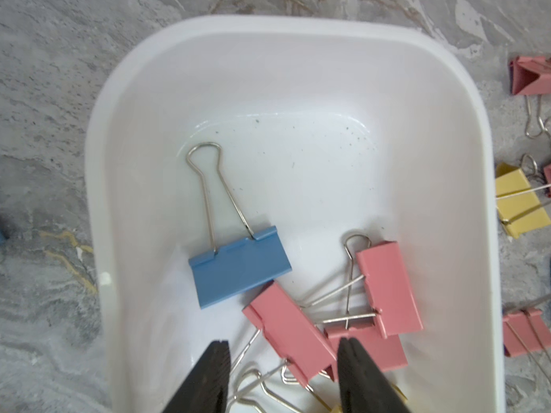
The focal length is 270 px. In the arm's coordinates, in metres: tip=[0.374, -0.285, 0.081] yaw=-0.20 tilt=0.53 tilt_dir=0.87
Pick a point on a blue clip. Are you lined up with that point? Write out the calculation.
Blue clip: at (233, 268)
Where the gripper would land: (257, 296)
Error right in the image ≈ -0.012 m
Error up in the image ≈ 0.015 m
Image right, in the arm's axes = (cos(yaw), sin(yaw)) = (cos(-0.20), sin(-0.20)) = (0.980, -0.199)
Image up, in the arm's axes = (-sin(yaw), cos(yaw)) = (0.199, 0.980)
Move = error right × image right + error up × image up = -0.012 × (0.980, -0.199) + 0.015 × (0.199, 0.980) = (-0.009, 0.017) m
New position = tip + move = (0.374, -0.285) + (-0.009, 0.017) = (0.365, -0.268) m
Distance to move = √((-0.009)² + 0.017²) = 0.019 m
Lined up (within 0.02 m)? 0.019 < 0.02, so yes
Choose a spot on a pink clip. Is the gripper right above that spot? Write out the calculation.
Pink clip: at (272, 313)
Where the gripper would land: (257, 296)
Error right in the image ≈ 0.008 m
Error up in the image ≈ -0.009 m
Image right, in the arm's axes = (cos(yaw), sin(yaw)) = (cos(-0.20), sin(-0.20)) = (0.980, -0.199)
Image up, in the arm's axes = (-sin(yaw), cos(yaw)) = (0.199, 0.980)
Move = error right × image right + error up × image up = 0.008 × (0.980, -0.199) + (-0.009) × (0.199, 0.980) = (0.006, -0.010) m
New position = tip + move = (0.374, -0.285) + (0.006, -0.010) = (0.380, -0.295) m
Distance to move = √(0.006² + (-0.010)²) = 0.012 m
Lined up (within 0.02 m)? 0.012 < 0.02, so yes
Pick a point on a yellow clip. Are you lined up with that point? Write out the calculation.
Yellow clip: at (513, 207)
Where the gripper would land: (257, 296)
Error right in the image ≈ 0.186 m
Error up in the image ≈ 0.042 m
Image right, in the arm's axes = (cos(yaw), sin(yaw)) = (cos(-0.20), sin(-0.20)) = (0.980, -0.199)
Image up, in the arm's axes = (-sin(yaw), cos(yaw)) = (0.199, 0.980)
Move = error right × image right + error up × image up = 0.186 × (0.980, -0.199) + 0.042 × (0.199, 0.980) = (0.191, 0.004) m
New position = tip + move = (0.374, -0.285) + (0.191, 0.004) = (0.565, -0.281) m
Distance to move = √(0.191² + 0.004²) = 0.191 m
Lined up (within 0.02 m)? 0.191 ≥ 0.02, so no
